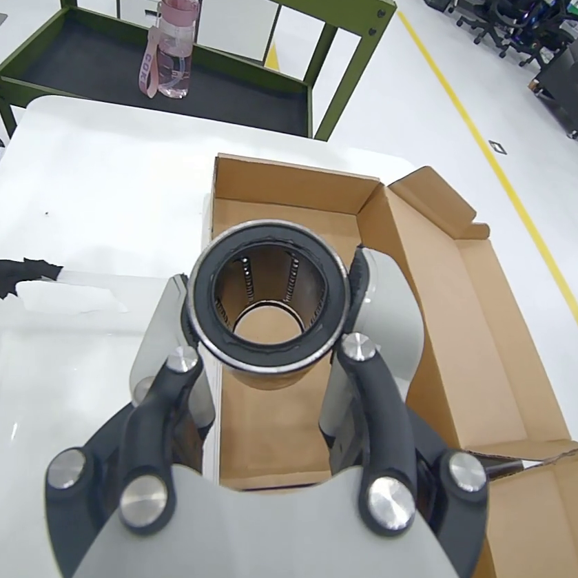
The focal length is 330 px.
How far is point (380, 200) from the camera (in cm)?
42.1
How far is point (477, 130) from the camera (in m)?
2.09
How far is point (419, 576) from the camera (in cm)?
4.8
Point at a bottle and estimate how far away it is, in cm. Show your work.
Pixel: (178, 7)
Edges: (157, 40), (192, 44)
Span in the image = sqrt((192 - 157)**2 + (44 - 40)**2) = 35 px
Actual span ~ 7.3 cm
Depth = focal length * actual span / span in the image = 330 * 7.3 / 35 = 68.8 cm
